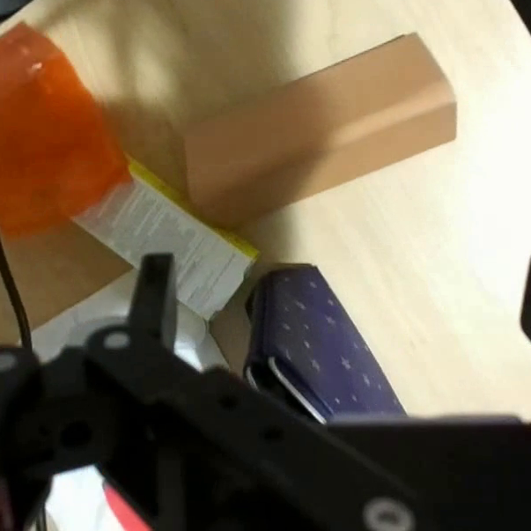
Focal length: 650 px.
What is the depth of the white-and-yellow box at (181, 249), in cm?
42.5
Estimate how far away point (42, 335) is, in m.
0.480
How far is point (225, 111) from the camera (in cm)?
43.4
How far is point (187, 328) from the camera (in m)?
0.448
